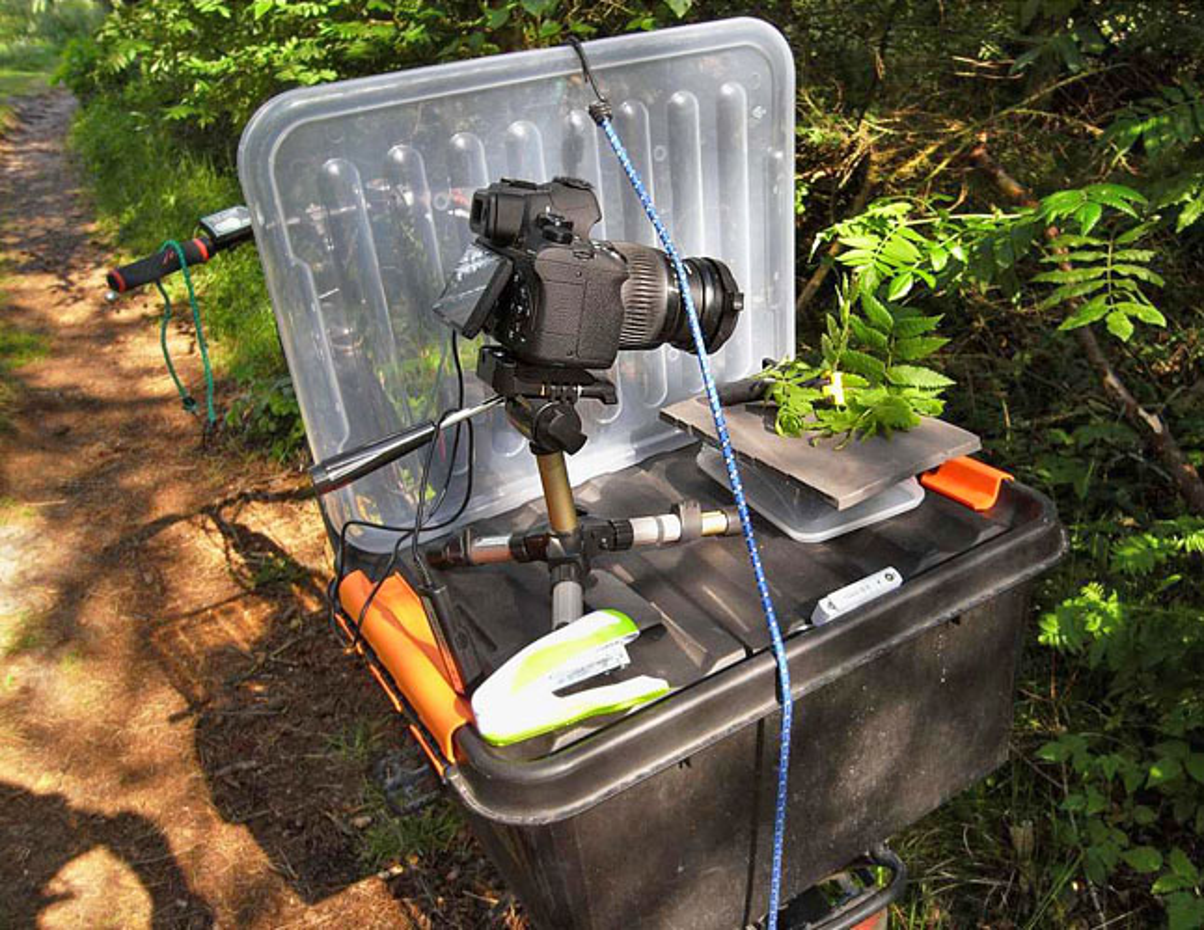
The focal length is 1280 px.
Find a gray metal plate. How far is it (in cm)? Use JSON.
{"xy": [824, 453], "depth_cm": 90.9}
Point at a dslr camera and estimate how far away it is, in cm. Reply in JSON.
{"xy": [573, 282], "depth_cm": 79.0}
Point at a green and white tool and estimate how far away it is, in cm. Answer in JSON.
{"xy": [558, 671], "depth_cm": 76.3}
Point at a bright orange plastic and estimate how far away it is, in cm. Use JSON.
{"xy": [409, 655], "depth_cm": 83.3}
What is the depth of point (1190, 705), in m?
1.135
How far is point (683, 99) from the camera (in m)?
1.006
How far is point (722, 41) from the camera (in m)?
1.004
